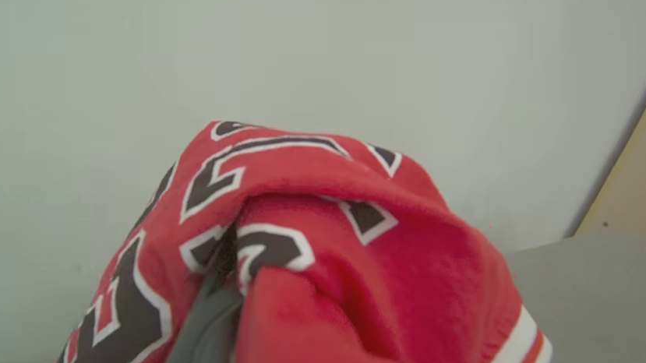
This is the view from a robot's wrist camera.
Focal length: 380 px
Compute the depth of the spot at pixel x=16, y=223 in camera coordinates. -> 37.0 cm
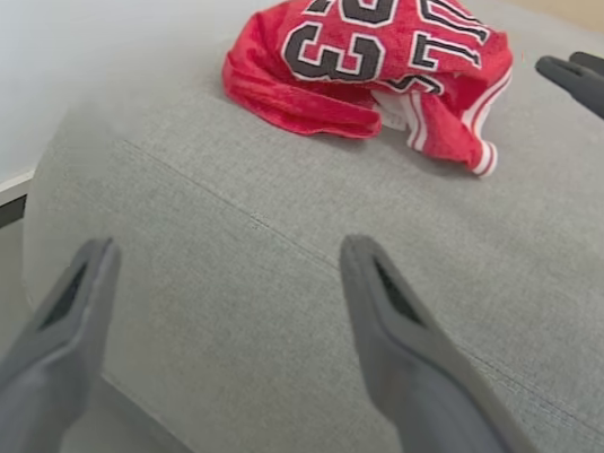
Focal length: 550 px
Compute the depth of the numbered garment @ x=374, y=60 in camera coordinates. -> 42.0 cm
